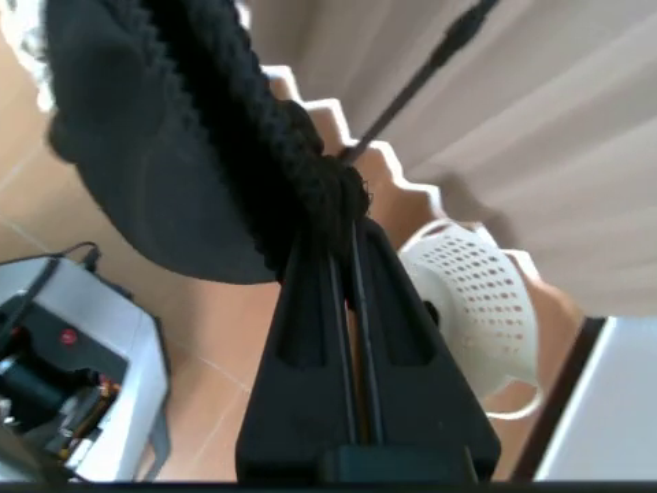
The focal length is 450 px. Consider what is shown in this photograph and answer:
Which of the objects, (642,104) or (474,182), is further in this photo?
(474,182)

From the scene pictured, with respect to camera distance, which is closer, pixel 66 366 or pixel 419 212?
pixel 66 366

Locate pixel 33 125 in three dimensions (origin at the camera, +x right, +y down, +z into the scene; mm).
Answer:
(-800, -329, 1162)

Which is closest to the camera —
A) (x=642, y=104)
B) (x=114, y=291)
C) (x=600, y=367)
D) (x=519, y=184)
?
(x=642, y=104)

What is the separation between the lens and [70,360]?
882 mm

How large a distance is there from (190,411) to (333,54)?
999mm

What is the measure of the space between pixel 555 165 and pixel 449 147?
252mm

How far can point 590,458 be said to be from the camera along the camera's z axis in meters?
1.226

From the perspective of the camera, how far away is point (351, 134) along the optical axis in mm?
1374

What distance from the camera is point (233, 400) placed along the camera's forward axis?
47.32 inches

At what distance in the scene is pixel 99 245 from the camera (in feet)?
3.831

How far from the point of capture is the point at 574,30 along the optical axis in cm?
73.3

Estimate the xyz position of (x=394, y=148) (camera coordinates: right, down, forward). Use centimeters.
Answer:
(20.2, -29.9, 137.2)

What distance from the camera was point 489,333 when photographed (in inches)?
48.79

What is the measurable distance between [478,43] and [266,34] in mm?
569

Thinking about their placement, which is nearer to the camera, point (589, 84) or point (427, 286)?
point (589, 84)

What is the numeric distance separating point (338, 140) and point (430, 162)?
30.3cm

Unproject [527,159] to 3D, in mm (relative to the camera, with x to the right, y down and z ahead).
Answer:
(457, -200, 1046)

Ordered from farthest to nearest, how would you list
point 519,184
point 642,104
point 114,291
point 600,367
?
point 600,367 → point 519,184 → point 114,291 → point 642,104

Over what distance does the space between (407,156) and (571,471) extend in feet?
3.232

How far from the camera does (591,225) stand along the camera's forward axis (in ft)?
3.650

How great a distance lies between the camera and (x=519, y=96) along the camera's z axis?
0.893 meters

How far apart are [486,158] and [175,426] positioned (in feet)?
3.475
